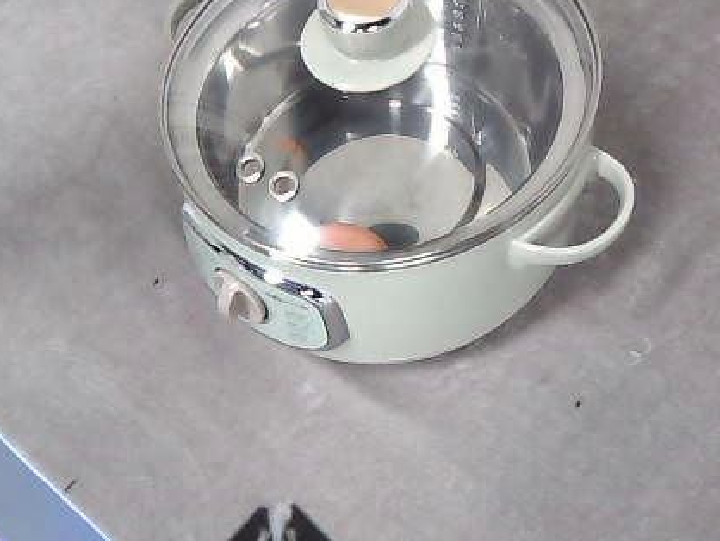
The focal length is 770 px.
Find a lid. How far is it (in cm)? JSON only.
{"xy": [366, 116], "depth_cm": 54.7}
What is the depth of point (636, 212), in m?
0.522
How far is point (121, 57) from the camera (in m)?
0.661
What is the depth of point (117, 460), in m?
0.518
